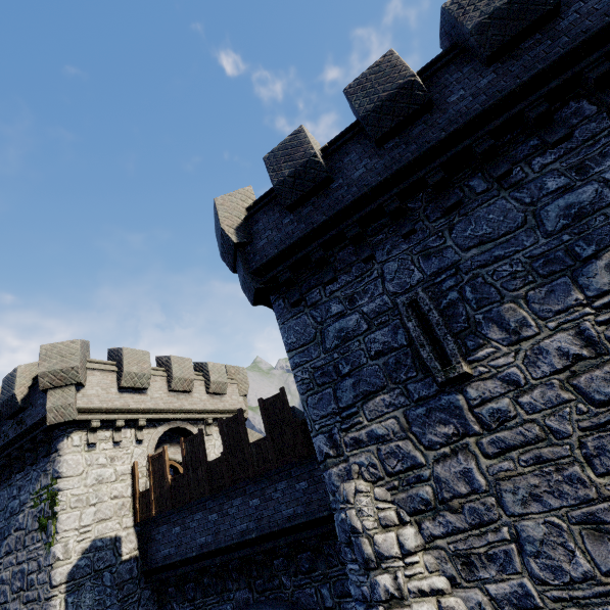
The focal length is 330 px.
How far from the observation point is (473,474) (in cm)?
533

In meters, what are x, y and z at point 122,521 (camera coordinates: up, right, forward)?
(-8.17, -6.89, 12.31)

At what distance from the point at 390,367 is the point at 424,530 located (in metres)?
2.76

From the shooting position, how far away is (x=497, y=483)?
514 cm

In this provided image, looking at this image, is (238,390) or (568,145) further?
(238,390)

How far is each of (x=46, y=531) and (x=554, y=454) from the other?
591 inches

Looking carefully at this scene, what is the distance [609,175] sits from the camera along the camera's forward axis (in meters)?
5.47

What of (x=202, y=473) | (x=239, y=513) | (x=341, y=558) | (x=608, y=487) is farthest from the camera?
(x=202, y=473)

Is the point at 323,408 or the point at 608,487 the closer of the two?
the point at 608,487

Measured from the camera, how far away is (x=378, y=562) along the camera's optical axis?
5510 millimetres

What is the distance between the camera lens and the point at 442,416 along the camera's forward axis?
5.79 metres

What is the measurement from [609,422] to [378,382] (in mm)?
3436

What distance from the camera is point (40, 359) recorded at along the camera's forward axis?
12617 mm

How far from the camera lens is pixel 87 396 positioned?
13.0m

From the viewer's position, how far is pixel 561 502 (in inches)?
185

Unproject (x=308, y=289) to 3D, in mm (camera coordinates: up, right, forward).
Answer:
(378, 78, 8087)

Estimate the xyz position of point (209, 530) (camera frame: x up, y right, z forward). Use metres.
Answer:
(-7.60, -3.19, 10.98)

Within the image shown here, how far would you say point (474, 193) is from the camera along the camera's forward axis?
21.6 ft

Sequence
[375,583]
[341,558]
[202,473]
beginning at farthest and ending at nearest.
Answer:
[202,473] > [341,558] > [375,583]

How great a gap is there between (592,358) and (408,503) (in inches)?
148

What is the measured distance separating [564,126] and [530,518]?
22.1ft

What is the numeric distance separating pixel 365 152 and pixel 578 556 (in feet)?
26.4

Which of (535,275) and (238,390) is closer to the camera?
(535,275)
